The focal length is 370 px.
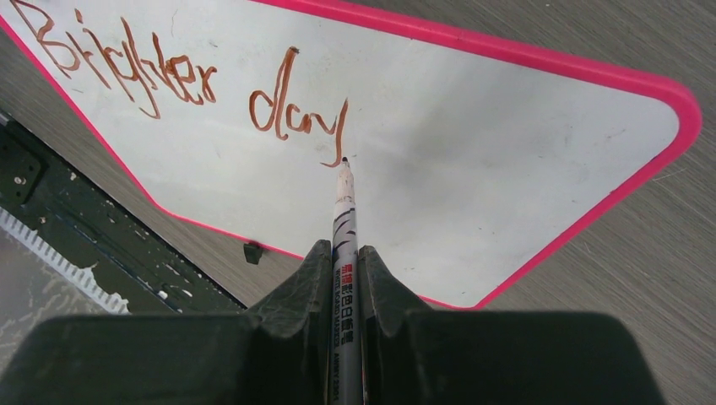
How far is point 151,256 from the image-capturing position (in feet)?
1.442

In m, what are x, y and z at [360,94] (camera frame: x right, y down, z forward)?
(0.003, -0.053, 0.170)

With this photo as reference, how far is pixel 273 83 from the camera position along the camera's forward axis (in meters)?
0.181

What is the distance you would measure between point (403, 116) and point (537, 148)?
0.204ft

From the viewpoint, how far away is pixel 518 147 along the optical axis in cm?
16.5

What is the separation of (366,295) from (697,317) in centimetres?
42.8

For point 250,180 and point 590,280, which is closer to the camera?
point 250,180

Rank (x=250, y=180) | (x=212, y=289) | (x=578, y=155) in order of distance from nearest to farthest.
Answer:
(x=578, y=155) → (x=250, y=180) → (x=212, y=289)

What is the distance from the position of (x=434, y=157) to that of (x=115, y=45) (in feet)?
0.592

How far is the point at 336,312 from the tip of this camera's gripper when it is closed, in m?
0.042

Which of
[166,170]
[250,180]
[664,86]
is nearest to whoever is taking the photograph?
[664,86]

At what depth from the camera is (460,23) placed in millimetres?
338

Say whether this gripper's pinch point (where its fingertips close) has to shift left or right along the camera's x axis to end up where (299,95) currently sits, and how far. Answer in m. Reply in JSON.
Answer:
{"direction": "left", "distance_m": 0.024}

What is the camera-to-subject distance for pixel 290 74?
0.173 meters

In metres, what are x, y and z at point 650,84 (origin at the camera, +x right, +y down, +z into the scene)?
(0.102, -0.042, 0.124)

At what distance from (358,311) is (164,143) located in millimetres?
224

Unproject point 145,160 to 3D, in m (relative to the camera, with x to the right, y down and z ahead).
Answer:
(-0.171, -0.038, 0.299)

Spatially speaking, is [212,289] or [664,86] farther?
[212,289]

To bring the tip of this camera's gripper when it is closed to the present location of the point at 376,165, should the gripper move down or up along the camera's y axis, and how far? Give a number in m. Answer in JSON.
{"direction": "up", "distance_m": 0.042}

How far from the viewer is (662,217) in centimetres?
34.1

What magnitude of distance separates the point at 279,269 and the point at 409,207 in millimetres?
225

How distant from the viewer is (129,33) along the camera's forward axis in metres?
0.183

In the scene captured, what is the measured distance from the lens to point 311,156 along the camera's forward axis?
224 mm

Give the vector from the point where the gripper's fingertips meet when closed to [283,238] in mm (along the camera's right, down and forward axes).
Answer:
(-63, 11, 193)

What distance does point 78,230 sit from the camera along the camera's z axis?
0.447 m

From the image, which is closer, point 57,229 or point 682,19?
point 682,19

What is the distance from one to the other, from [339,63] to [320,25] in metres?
0.018
